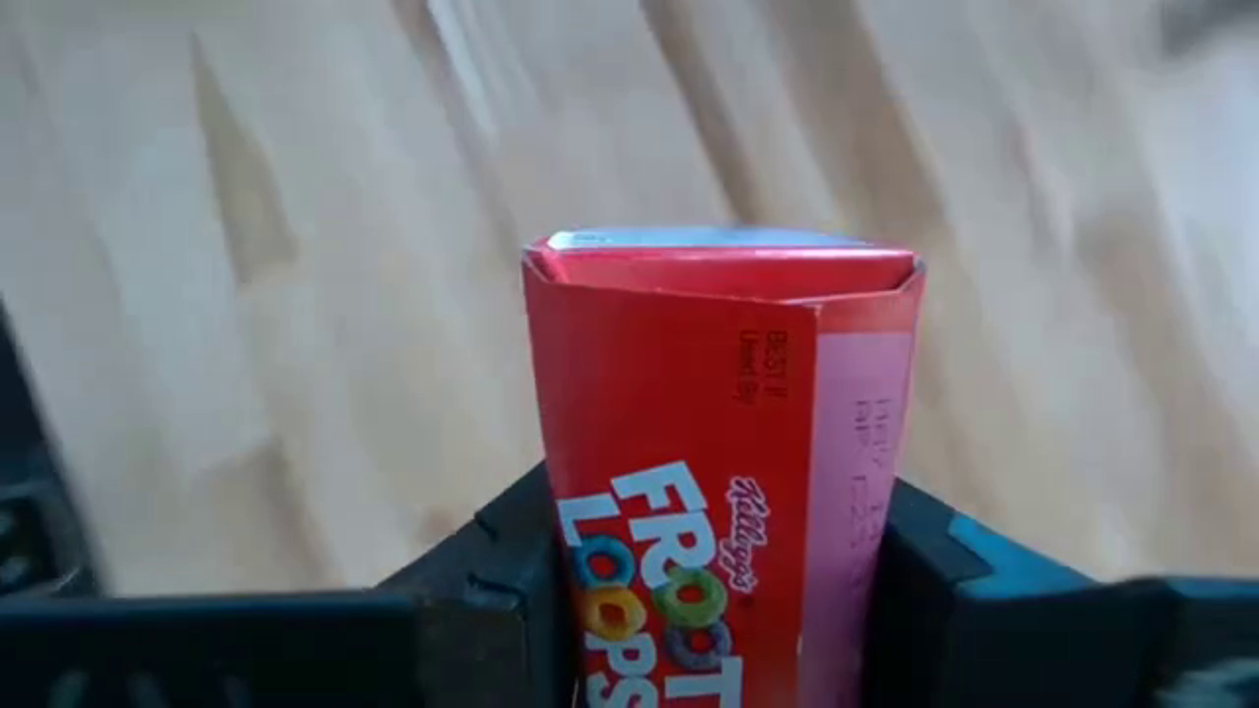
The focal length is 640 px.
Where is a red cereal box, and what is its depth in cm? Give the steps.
Position in the image: (719, 472)
Edges: (549, 468), (894, 468)
Apparent size = 894 - 549 = 345 px
Physical size ≈ 3.6 cm
Depth = focal length * physical size / apparent size = 640 * 3.6 / 345 = 6.7 cm
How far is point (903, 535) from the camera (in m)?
0.069
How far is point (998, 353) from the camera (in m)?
0.272
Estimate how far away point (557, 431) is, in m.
0.066
